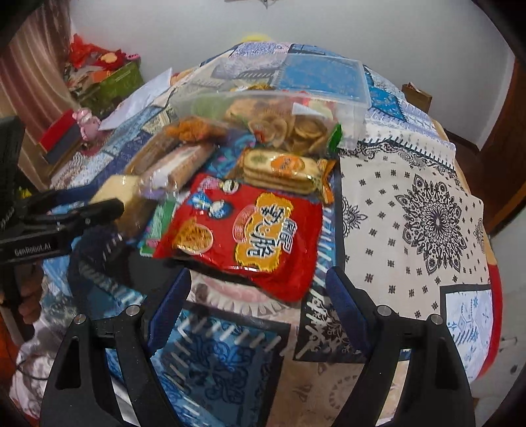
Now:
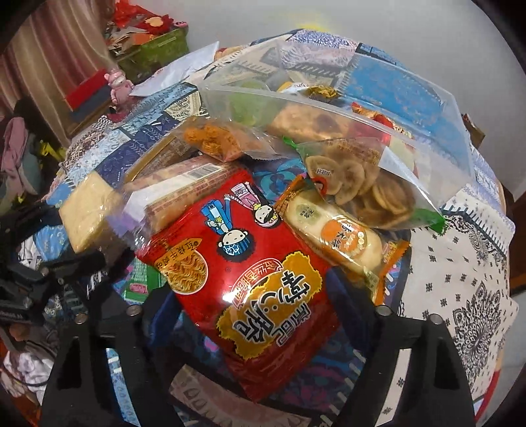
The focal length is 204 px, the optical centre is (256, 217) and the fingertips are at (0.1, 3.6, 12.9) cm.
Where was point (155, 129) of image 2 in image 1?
[137, 143]
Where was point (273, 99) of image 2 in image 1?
[224, 99]
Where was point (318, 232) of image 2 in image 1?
[267, 165]
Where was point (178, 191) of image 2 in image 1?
[182, 163]
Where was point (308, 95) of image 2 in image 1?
[248, 90]
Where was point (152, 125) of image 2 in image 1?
[134, 141]
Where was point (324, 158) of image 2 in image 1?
[258, 120]
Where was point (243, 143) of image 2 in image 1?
[208, 126]
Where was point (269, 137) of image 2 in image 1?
[224, 123]
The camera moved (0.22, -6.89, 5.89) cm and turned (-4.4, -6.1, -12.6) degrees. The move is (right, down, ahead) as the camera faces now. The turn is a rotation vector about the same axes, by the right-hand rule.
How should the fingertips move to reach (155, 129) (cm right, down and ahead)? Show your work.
In image 1: (137, 143)
Lens distortion: too large to triangulate
Estimated depth ≈ 25.4 cm
Right of the camera ≈ -14.9 cm
Down from the camera ≈ -13.1 cm
Offset = (right, down, depth) − fingertips = (-14.9, -13.1, 25.4) − (0.1, 3.6, 12.9) = (-15.0, -16.7, 12.5) cm
Between the fingers? no
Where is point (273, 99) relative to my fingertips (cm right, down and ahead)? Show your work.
In image 1: (224, 99)
Lens distortion: too large to triangulate
Estimated depth ≈ 13.8 cm
Right of the camera ≈ 1.3 cm
Down from the camera ≈ -9.2 cm
Offset = (right, down, depth) − fingertips = (1.3, -9.2, 13.8) − (0.1, 3.6, 12.9) = (1.2, -12.8, 0.9) cm
Between the fingers? no
